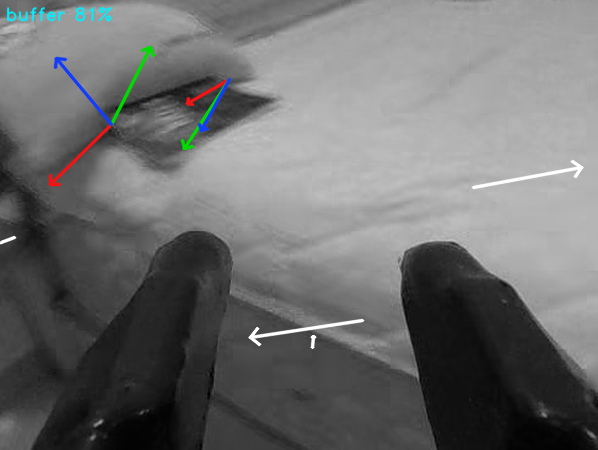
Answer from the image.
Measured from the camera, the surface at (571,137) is 523 millimeters away.
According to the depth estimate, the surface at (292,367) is 502 millimeters from the camera.
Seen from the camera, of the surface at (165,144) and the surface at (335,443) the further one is the surface at (165,144).
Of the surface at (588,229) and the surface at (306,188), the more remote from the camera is the surface at (306,188).
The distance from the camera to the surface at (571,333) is 350 millimeters.
